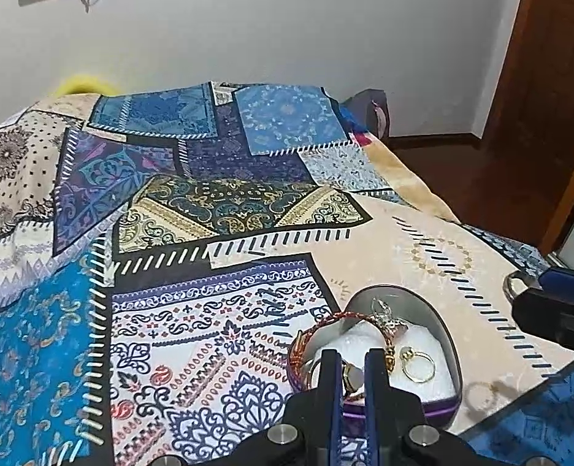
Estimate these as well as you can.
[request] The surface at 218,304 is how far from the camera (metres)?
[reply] 0.278 m
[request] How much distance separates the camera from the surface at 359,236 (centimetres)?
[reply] 34.1 cm
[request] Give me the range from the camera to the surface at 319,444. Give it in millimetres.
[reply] 74 mm
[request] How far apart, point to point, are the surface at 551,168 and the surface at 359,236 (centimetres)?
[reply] 174.3 cm
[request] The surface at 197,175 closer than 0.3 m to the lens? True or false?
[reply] False
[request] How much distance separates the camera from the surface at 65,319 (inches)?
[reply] 9.6 in
